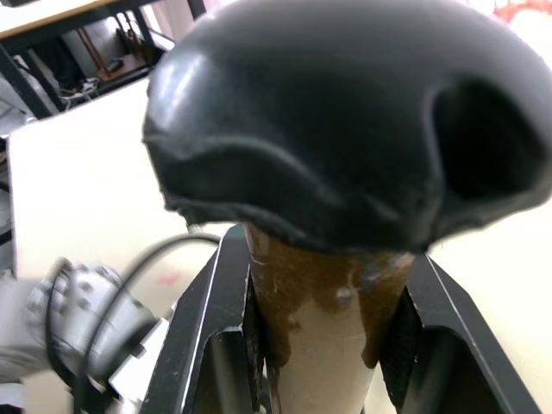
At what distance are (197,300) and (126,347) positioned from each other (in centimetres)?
18.4

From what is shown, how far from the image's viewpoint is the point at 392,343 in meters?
0.066

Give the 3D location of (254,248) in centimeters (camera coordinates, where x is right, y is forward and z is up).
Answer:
(-0.3, 5.5, -0.7)

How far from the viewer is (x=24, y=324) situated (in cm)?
20.5

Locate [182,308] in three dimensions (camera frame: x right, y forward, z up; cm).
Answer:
(-1.7, 6.0, -1.9)

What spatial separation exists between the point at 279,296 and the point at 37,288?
0.728 ft

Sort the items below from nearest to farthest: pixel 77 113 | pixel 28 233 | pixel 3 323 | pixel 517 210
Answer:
pixel 517 210 → pixel 3 323 → pixel 28 233 → pixel 77 113

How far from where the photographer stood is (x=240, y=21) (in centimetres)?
4.9

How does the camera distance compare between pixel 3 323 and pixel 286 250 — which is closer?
pixel 286 250

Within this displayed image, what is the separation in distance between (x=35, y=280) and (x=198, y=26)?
0.760 ft

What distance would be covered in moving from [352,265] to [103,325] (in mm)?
196

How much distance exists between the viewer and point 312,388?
0.071m

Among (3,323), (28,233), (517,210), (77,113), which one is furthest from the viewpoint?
(77,113)

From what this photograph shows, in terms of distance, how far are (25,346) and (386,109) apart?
0.826 feet

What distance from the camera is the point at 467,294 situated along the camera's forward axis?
0.064m

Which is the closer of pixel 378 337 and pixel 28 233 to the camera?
pixel 378 337

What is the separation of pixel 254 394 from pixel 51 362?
0.197 m

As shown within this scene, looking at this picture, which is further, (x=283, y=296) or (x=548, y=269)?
(x=548, y=269)

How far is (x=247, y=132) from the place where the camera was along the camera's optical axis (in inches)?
1.85

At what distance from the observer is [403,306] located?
2.50 inches

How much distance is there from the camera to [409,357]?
6.1cm

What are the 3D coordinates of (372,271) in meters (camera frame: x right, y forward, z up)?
(0.015, 0.053, -0.010)

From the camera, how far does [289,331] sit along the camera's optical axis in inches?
2.43
